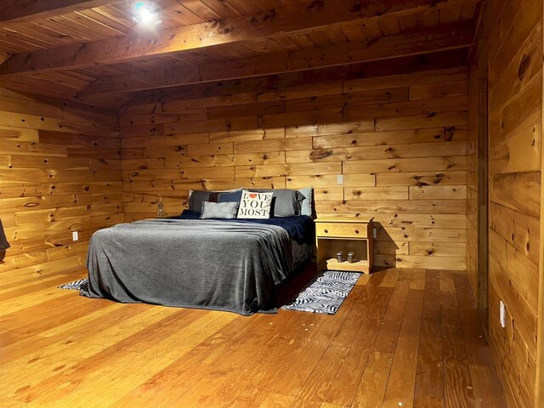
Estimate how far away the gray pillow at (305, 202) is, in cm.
468.8
